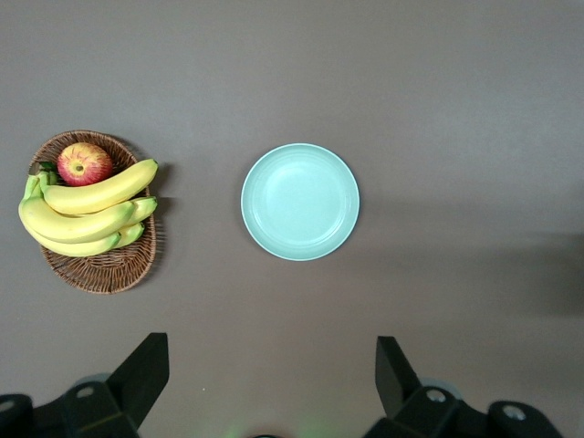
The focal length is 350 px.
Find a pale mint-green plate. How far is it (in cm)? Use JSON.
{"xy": [301, 192], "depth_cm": 60.6}
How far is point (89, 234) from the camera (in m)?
0.52
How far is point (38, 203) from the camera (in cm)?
53.0
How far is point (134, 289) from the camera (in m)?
0.65
